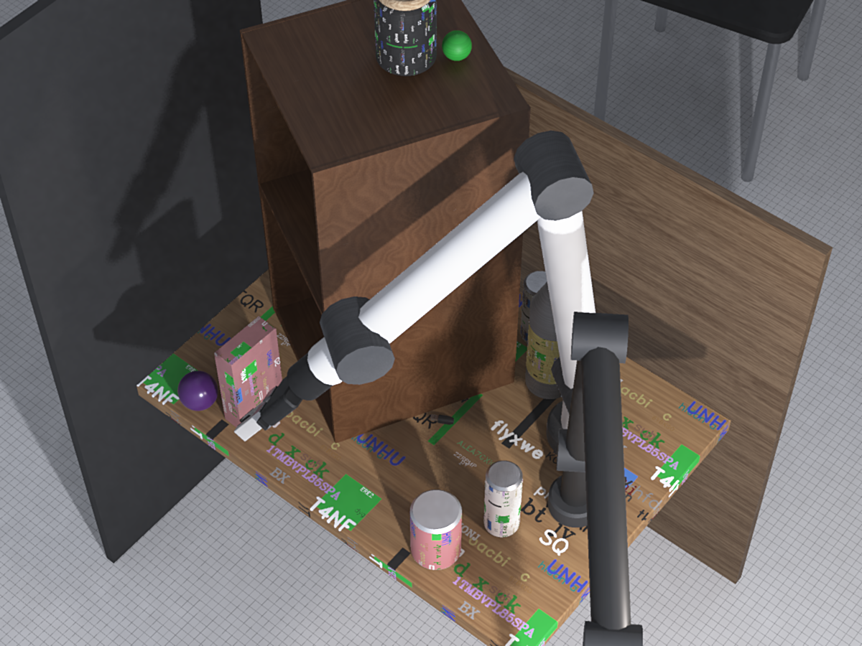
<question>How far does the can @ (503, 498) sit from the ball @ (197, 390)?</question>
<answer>approximately 0.52 metres</answer>
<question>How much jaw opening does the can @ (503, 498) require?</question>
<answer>approximately 0.05 metres</answer>
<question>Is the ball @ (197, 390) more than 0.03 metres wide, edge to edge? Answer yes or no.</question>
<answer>yes</answer>
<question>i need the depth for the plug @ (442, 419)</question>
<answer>approximately 2.67 metres</answer>
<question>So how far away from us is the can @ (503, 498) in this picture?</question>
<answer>approximately 2.47 metres</answer>
